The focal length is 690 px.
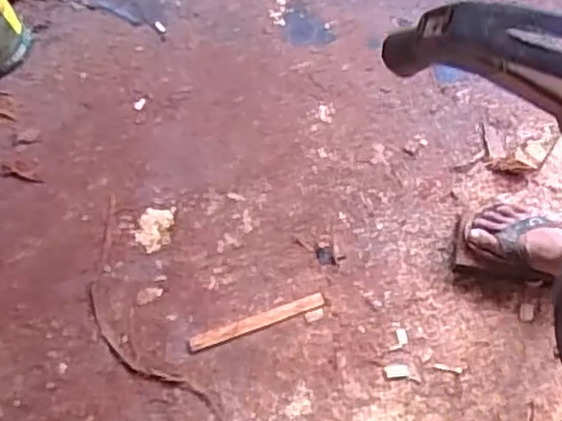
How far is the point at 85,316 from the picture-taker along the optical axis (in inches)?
54.32

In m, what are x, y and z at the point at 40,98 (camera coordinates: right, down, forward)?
(-0.493, -0.241, 1.564)

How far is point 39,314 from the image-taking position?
139.1 centimetres

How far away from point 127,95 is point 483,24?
1.268 m

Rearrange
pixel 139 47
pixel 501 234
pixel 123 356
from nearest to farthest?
pixel 501 234 → pixel 123 356 → pixel 139 47

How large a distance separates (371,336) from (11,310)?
65.8 centimetres

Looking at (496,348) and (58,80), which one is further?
(58,80)

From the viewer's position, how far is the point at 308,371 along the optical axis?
4.200ft

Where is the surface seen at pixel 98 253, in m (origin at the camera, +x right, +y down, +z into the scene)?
(-0.334, 0.075, 1.412)

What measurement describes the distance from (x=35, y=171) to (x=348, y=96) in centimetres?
64.2

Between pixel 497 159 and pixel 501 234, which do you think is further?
pixel 497 159

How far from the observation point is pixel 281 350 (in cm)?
129.6

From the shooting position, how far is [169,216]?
55.83 inches

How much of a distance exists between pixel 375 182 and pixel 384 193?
0.103 ft

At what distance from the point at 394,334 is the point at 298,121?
477mm

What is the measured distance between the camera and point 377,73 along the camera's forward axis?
4.828ft

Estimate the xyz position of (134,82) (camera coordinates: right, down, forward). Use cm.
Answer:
(-29.9, -27.3, 151.9)

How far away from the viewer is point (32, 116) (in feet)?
5.069

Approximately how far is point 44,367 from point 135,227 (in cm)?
28.3

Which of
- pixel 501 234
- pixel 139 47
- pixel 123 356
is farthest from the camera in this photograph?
pixel 139 47

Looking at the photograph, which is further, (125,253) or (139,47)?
(139,47)

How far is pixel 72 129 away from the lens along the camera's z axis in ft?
4.980

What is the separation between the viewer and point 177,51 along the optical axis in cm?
155.9
